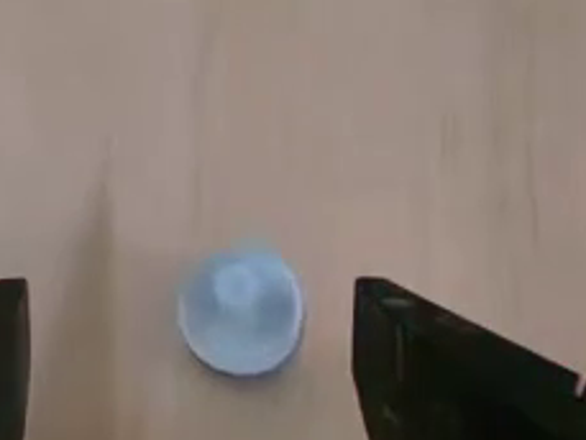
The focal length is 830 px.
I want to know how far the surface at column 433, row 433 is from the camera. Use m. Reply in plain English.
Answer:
From where the picture was taken, the surface at column 433, row 433 is about 0.089 meters away.
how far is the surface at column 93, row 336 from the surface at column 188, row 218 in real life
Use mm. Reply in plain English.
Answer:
The real-world distance between the surface at column 188, row 218 and the surface at column 93, row 336 is approximately 27 millimeters.
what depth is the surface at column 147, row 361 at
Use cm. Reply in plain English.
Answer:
The surface at column 147, row 361 sits 14.6 centimeters from the camera.
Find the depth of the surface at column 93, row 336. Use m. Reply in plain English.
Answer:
The distance from the camera to the surface at column 93, row 336 is 0.147 meters.
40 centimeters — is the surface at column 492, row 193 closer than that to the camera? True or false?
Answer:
true
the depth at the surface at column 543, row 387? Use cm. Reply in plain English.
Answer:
From where the picture was taken, the surface at column 543, row 387 is about 8.0 centimeters away.
